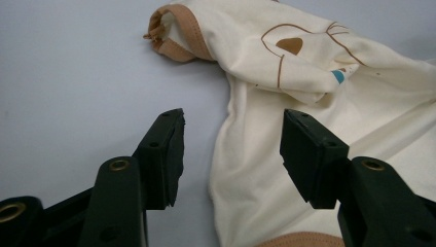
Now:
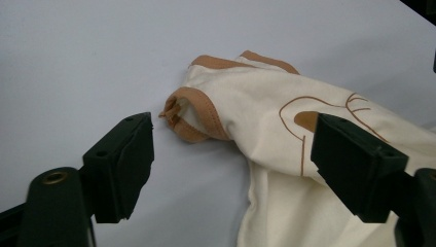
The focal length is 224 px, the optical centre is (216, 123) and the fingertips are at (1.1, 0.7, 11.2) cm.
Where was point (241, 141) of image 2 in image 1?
[220, 53]
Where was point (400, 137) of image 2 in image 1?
[375, 59]
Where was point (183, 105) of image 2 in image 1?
[168, 24]
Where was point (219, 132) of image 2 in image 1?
[200, 44]
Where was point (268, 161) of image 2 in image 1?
[247, 73]
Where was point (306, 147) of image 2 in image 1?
[284, 62]
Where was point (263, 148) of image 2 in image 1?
[243, 62]
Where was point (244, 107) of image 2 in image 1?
[226, 25]
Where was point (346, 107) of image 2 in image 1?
[325, 32]
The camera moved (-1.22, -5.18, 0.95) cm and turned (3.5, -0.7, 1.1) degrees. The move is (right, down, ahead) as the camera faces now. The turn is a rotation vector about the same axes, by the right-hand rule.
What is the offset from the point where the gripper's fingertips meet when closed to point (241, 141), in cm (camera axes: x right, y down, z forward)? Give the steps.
Match in image 1: (220, 53)
Lens distortion: small
With the camera's turn undone = (220, 53) rotated by (-3.5, 0.7, -1.1) degrees = (221, 68)
Shift in y = 68 - 141 = -73 px
Pixels from centre = 68 - 123 = -55 px
Depth = (focal length · move down - pixels from centre · move ahead) / shift = (224 · (-5.18) - (-55) · 0.95) / (-73) = (-1160.32 - (-52.25)) / (-73) = -1108.07 / (-73) = 15.2 cm
Right of the camera = (x - centre x) · depth / focal length = (241 - 216) · 15.2 / 224 = 1.7 cm
Down from the camera = (y - centre y) · depth / focal length = (141 - 123) · 15.2 / 224 = 1.2 cm
From the fingertips = (right, down, depth) - fingertips = (1.7, 1.2, 15.2) - (1.1, 0.7, 11.2) = (0.6, 0.5, 4.0) cm
Would the fingertips close on that exact spot? no
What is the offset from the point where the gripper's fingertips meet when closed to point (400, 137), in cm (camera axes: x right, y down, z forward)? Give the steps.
Match in image 1: (375, 59)
Lens distortion: small
With the camera's turn undone = (375, 59) rotated by (-3.5, 0.7, -1.1) degrees = (375, 70)
Shift in y = 70 - 137 = -67 px
Pixels from centre = 70 - 123 = -53 px
Depth = (focal length · move down - pixels from centre · move ahead) / shift = (224 · (-5.18) - (-53) · 0.95) / (-67) = (-1160.32 - (-50.35)) / (-67) = -1109.97 / (-67) = 16.6 cm
Right of the camera ≈ 13.8 cm
Down from the camera ≈ 1.1 cm
From the fingertips = (right, down, depth) - fingertips = (13.8, 1.1, 16.6) - (1.1, 0.7, 11.2) = (12.7, 0.4, 5.4) cm
Would the fingertips close on that exact spot? no
